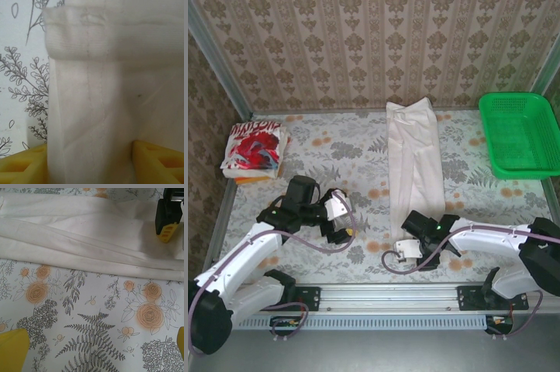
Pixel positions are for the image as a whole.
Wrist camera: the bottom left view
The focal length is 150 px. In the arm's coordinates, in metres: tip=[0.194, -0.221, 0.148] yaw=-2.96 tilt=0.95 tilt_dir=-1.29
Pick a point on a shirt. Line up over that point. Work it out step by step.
Shirt: at (71, 238)
Where the gripper would land: (115, 348)
Error right in the picture ≈ -0.072 m
Error up in the picture ≈ 0.198 m
Picture right, in the arm's axes = (cos(yaw), sin(yaw)) = (cos(-2.96), sin(-2.96)) = (-0.984, -0.181)
Picture up, in the arm's axes = (-sin(yaw), cos(yaw)) = (0.181, -0.984)
Move = error right × picture right + error up × picture up = -0.072 × (-0.984, -0.181) + 0.198 × (0.181, -0.984) = (0.107, -0.182) m
Target = tip + move = (0.194, -0.221) + (0.107, -0.182) = (0.301, -0.403) m
Length of the move = √(0.107² + (-0.182)²) = 0.211 m
Lined up before moving (within 0.02 m)? 0.211 ≥ 0.02, so no
